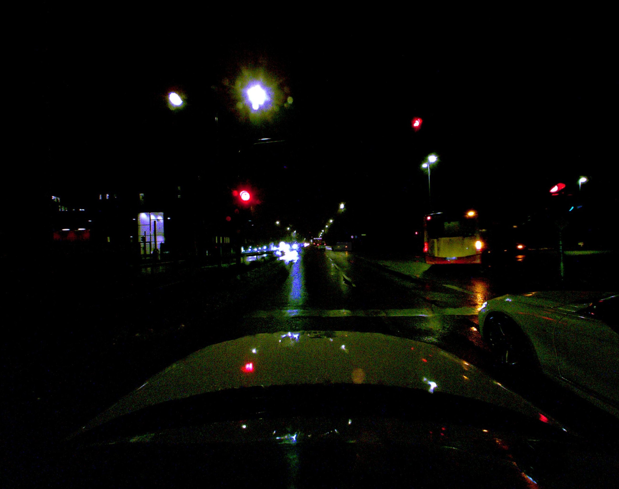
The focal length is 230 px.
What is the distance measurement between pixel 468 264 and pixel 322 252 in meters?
36.1

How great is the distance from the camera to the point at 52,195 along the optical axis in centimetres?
296

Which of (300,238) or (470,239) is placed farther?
(300,238)

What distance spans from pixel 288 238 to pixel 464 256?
109ft

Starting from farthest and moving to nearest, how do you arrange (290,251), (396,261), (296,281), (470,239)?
(290,251) > (396,261) > (470,239) > (296,281)

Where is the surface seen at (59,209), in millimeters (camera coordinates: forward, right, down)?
(2792, -3066, -394)

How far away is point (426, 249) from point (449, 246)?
109 cm

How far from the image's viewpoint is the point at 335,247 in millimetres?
46501

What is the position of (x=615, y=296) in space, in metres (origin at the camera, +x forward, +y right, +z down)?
(1.98, 2.58, 0.45)

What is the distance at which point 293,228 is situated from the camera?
42368mm

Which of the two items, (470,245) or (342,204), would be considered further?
(342,204)

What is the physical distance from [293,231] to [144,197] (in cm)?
2812

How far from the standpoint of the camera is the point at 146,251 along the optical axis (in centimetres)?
2777

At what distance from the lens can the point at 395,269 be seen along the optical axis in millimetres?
12896

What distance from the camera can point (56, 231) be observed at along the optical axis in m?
2.97

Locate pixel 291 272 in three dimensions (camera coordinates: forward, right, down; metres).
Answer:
(12.60, -1.21, 1.56)

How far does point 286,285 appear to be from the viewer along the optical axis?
8.70 meters

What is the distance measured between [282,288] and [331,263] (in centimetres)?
961

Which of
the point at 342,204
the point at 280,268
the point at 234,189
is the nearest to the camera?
the point at 234,189

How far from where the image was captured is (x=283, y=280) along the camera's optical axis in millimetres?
9936

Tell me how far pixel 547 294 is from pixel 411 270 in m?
10.1

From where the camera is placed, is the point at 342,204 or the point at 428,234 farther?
the point at 342,204

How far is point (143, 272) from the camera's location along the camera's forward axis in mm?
10565
